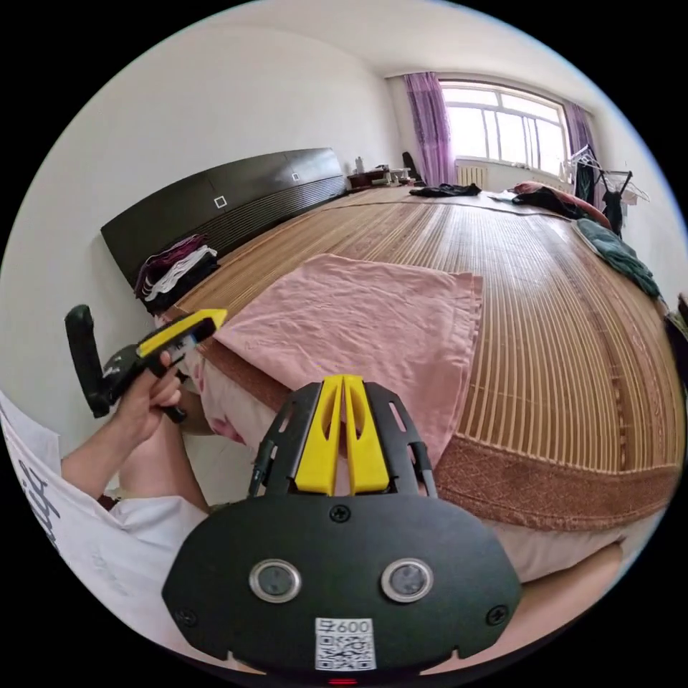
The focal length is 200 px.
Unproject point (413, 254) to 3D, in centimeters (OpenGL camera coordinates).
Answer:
(21.7, 28.5, -53.2)

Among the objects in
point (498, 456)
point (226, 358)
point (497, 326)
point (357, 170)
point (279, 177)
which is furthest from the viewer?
point (357, 170)

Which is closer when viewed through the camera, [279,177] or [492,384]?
[492,384]

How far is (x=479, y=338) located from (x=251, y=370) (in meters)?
0.40

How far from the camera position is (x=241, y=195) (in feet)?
4.34

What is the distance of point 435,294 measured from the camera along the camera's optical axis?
358 millimetres

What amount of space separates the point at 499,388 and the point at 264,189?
87.13 inches

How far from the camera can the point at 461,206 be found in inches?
34.40

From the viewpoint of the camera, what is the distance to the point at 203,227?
118.8 cm

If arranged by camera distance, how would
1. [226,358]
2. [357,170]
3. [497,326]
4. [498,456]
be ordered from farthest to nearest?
[357,170] → [226,358] → [497,326] → [498,456]

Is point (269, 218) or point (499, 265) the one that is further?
point (269, 218)

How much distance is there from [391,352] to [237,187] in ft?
6.52

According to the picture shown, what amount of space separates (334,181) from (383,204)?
5.368ft

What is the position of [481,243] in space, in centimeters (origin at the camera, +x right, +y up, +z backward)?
(46.6, 35.8, -51.3)

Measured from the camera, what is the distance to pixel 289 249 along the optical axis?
2.679 ft

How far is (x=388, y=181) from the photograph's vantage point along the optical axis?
2.17 m

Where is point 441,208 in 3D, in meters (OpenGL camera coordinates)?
(0.555, 0.778, -0.856)

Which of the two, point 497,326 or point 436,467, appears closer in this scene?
point 436,467

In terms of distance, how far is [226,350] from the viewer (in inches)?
16.46

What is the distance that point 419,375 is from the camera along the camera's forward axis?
10.02 inches

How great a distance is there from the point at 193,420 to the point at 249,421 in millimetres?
396

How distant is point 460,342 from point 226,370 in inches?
17.03

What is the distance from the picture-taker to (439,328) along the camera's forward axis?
29.8 centimetres
